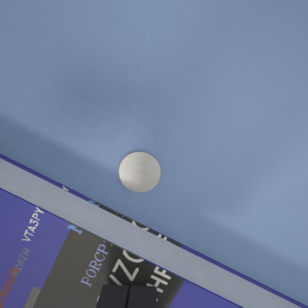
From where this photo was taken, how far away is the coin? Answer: ~12.8 centimeters
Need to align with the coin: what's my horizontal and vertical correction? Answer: 0.2 centimeters to the right, 4.3 centimeters up
